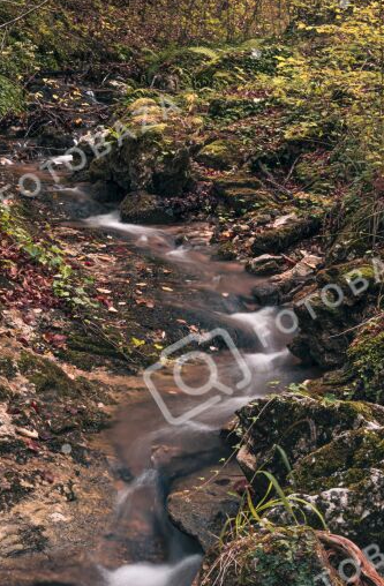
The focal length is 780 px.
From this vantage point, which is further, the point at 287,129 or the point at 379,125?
the point at 287,129

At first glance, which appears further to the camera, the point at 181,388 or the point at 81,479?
the point at 181,388

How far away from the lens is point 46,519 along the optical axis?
549 cm

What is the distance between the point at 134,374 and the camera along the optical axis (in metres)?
7.55

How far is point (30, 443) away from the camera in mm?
5967

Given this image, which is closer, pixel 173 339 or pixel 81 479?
pixel 81 479

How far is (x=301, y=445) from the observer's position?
525 centimetres

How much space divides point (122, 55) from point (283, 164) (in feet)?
17.7

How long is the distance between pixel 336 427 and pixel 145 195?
718cm

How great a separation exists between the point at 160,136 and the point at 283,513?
864 centimetres

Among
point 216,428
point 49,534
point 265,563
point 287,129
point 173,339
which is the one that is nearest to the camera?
point 265,563

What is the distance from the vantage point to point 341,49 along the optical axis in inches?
426

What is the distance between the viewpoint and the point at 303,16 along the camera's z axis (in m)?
16.4

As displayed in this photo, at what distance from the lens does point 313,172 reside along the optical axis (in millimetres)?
11450

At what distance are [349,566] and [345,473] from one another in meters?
0.78

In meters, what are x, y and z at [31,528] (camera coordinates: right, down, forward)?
(-1.13, 1.67, 5.36)

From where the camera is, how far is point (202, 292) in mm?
9533

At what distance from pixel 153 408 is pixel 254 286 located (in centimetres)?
294

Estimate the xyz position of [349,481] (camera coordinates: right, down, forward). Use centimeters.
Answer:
(84, 102, 430)

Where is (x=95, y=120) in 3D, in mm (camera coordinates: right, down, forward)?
(-1704, -2981, 13737)

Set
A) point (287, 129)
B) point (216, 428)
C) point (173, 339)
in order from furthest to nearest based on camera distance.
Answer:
point (287, 129) > point (173, 339) > point (216, 428)

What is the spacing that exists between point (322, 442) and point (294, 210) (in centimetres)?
607

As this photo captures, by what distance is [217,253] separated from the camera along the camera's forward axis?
10579 millimetres
